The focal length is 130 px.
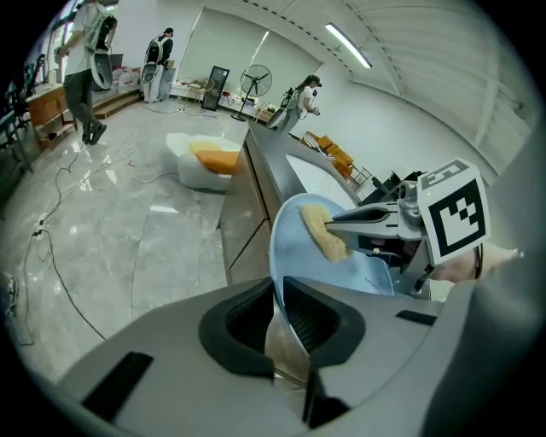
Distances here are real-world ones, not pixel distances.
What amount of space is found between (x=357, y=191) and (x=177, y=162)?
3.179m

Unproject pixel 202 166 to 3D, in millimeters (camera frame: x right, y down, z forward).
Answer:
(-462, -321, 741)

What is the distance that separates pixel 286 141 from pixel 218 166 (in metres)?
0.499

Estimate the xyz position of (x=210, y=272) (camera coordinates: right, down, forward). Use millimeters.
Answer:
(-372, 338, 670)

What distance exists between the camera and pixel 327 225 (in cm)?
17.2

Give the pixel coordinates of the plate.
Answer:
[294, 247]

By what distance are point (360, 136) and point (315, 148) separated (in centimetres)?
122.7

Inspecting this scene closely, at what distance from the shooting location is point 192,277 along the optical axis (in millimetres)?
605

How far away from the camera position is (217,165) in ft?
2.465

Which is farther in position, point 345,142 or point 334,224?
point 345,142

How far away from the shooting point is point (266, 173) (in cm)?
26.7

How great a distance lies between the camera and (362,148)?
8.390ft

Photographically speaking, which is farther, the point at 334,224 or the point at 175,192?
the point at 175,192

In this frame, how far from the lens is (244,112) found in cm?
301.3

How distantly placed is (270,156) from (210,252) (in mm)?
701

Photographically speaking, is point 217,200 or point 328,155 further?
point 328,155

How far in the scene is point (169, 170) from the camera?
89.5 cm

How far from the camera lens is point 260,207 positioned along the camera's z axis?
300 mm
